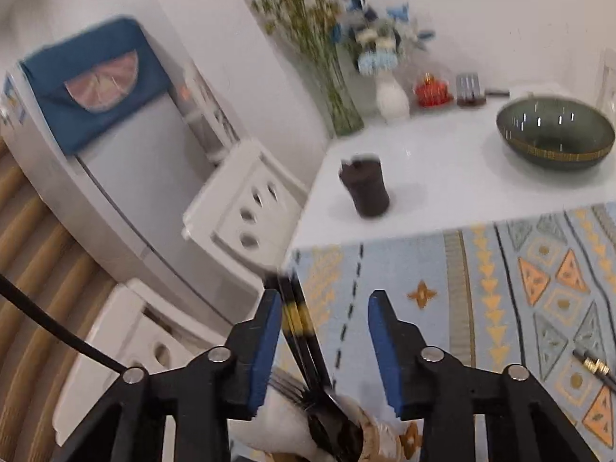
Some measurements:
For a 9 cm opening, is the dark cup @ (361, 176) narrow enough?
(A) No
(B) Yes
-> (B) Yes
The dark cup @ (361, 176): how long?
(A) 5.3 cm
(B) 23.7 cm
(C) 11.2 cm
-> (C) 11.2 cm
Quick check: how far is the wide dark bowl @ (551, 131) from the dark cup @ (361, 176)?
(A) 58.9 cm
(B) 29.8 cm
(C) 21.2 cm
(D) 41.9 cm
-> (D) 41.9 cm
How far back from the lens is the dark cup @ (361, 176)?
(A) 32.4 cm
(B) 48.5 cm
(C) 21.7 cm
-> (B) 48.5 cm
